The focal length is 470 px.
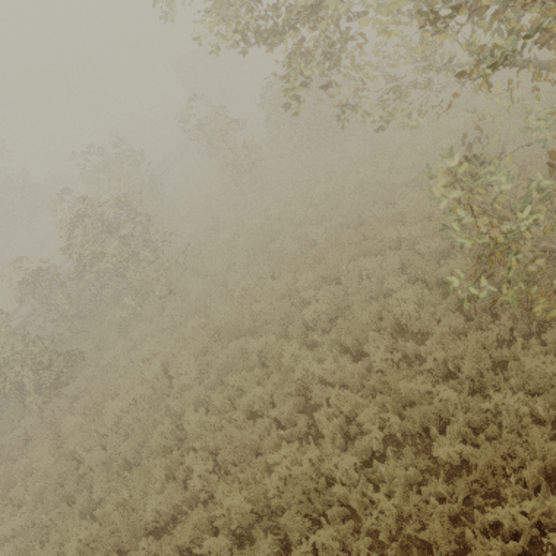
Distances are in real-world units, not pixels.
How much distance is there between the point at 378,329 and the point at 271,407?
2632 millimetres

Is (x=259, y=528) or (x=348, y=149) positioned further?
(x=348, y=149)

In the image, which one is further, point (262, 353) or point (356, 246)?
point (356, 246)

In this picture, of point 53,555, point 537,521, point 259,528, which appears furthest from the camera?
point 53,555

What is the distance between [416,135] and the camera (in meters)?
16.6

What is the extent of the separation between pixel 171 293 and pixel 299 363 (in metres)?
7.07

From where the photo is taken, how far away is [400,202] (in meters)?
12.3

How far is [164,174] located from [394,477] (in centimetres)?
2571

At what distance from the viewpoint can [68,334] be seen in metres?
15.5

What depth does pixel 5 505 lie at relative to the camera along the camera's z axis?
11.5m

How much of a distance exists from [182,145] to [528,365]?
3268 centimetres

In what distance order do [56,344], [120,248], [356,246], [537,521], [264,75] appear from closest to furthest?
1. [537,521]
2. [356,246]
3. [120,248]
4. [56,344]
5. [264,75]

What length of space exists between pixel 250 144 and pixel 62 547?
15.2 meters

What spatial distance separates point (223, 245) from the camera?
1681 centimetres

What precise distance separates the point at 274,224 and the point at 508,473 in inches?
442

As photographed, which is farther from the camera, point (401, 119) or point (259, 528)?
point (401, 119)

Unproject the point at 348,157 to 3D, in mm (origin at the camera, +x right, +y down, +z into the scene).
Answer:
(2869, -4798, 18129)

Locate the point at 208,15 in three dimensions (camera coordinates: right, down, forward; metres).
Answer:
(-1.06, -4.20, 7.54)

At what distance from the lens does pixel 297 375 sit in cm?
917

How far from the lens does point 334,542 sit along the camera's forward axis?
6.48 metres

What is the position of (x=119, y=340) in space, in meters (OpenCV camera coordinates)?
(-4.62, 1.82, 14.85)
